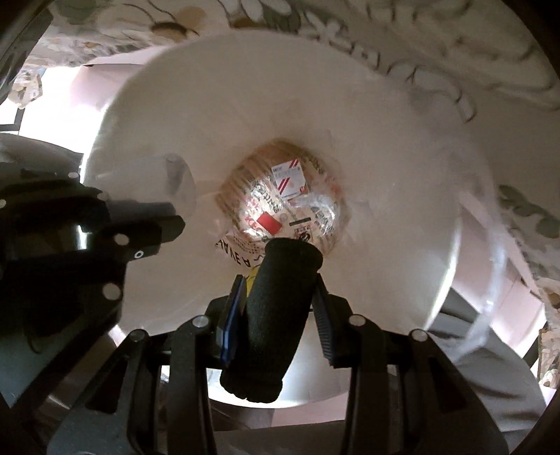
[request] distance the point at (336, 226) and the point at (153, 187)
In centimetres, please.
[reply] 28.1
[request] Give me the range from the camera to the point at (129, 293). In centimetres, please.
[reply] 14.4
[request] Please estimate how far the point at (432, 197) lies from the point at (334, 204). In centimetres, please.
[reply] 26.2
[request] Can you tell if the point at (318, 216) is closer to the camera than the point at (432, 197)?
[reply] No
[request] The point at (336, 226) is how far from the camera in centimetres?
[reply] 33.3
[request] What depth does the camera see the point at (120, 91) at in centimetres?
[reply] 8.9
